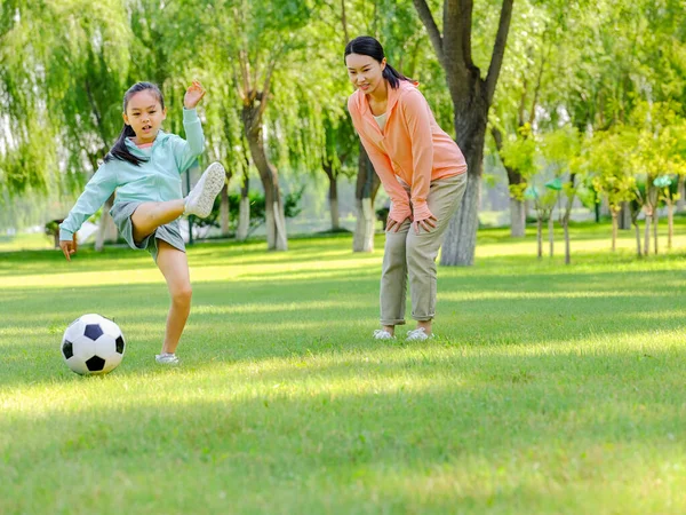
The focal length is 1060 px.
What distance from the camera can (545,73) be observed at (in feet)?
121

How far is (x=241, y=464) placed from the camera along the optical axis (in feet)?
12.5

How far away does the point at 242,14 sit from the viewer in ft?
99.4

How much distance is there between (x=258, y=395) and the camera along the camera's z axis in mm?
5230

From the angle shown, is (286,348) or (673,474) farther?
(286,348)

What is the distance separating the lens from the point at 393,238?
25.3 ft

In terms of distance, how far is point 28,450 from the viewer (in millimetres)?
4215

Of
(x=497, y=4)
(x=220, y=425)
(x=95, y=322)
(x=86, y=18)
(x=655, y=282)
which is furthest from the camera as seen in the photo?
(x=86, y=18)

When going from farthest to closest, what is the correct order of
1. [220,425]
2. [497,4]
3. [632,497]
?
[497,4] → [220,425] → [632,497]

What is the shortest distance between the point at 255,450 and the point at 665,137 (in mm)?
17738

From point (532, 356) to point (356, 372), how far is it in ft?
3.92

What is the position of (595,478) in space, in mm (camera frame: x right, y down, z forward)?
(816, 716, 3430)

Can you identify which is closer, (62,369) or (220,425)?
(220,425)

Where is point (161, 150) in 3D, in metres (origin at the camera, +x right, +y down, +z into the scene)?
(-1.16, -0.69, 6.81)

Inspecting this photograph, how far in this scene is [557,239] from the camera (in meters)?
35.0

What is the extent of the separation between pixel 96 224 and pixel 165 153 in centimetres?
5351

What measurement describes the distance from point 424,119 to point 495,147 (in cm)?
3463

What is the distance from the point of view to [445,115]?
3472 centimetres

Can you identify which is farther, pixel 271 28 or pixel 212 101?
pixel 212 101

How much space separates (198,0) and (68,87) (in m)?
6.79

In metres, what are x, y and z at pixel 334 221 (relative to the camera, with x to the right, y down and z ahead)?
(-0.42, -1.78, 52.41)

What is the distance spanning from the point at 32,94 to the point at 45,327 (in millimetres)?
24341

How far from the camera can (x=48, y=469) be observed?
3.85 meters
